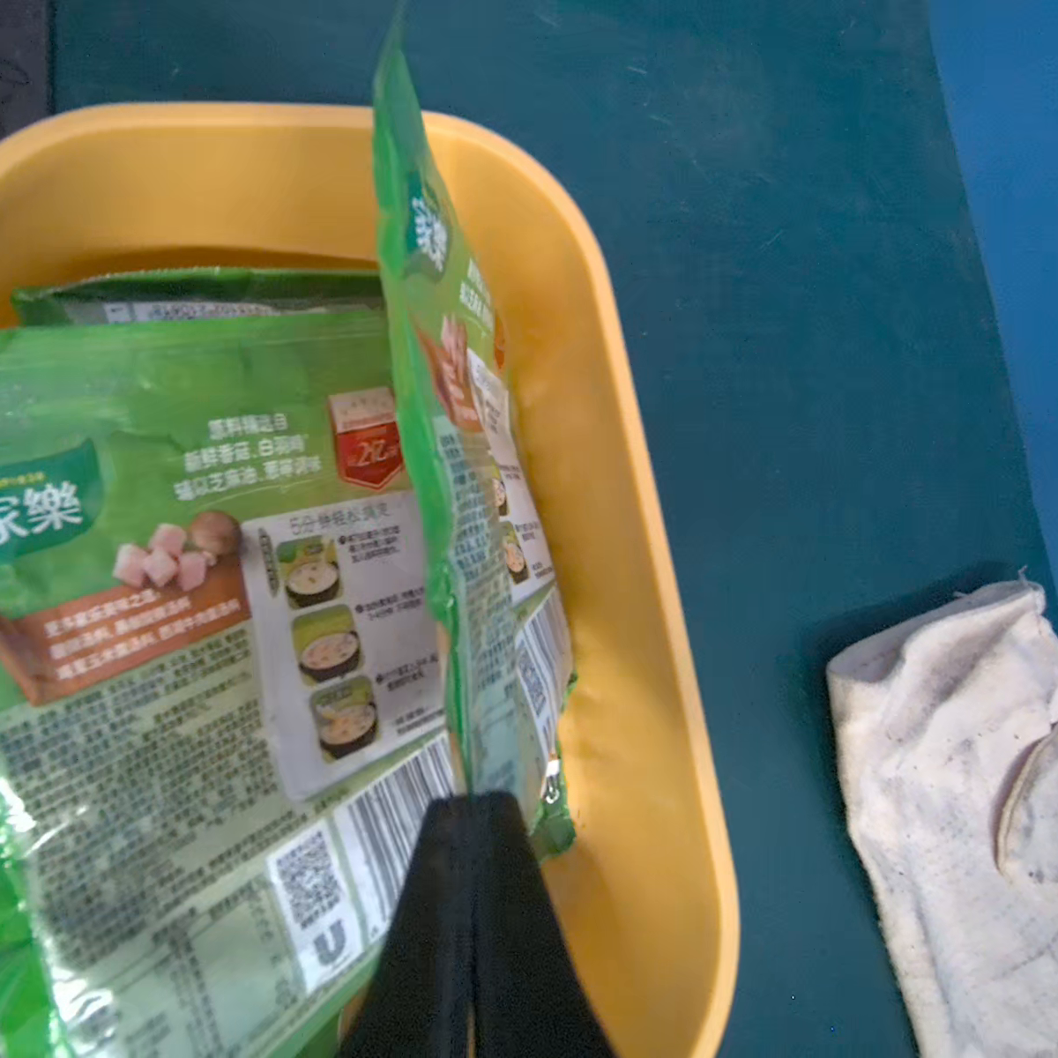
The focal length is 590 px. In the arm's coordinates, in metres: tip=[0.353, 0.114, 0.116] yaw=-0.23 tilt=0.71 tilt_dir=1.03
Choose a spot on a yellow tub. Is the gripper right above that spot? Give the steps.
Yellow tub: at (141, 185)
Going straight down, the gripper lands at: (400, 767)
Error right in the picture: about -0.071 m
Error up in the picture: about 0.132 m
Picture right, in the arm's axes = (cos(yaw), sin(yaw)) = (cos(-0.23), sin(-0.23)) = (0.974, -0.228)
Picture up, in the arm's axes = (-sin(yaw), cos(yaw)) = (0.228, 0.974)
Move = error right * picture right + error up * picture up = -0.071 * (0.974, -0.228) + 0.132 * (0.228, 0.974) = (-0.039, 0.145) m
Target = tip + move = (0.353, 0.114) + (-0.039, 0.145) = (0.314, 0.259) m
Length of the move = sqrt((-0.039)^2 + 0.145^2) = 0.150 m
Lined up (within 0.02 m)? 0.150 >= 0.02, so no
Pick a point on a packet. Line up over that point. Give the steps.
Packet: at (123, 512)
Going straight down, the gripper lands at: (400, 767)
Error right in the picture: about -0.061 m
Error up in the picture: about 0.051 m
Picture right, in the arm's axes = (cos(yaw), sin(yaw)) = (cos(-0.23), sin(-0.23)) = (0.974, -0.228)
Picture up, in the arm's axes = (-sin(yaw), cos(yaw)) = (0.228, 0.974)
Move = error right * picture right + error up * picture up = -0.061 * (0.974, -0.228) + 0.051 * (0.228, 0.974) = (-0.048, 0.064) m
Target = tip + move = (0.353, 0.114) + (-0.048, 0.064) = (0.305, 0.178) m
Length of the move = sqrt((-0.048)^2 + 0.064^2) = 0.080 m
Lined up before the move (within 0.02 m)? 0.080 >= 0.02, so no
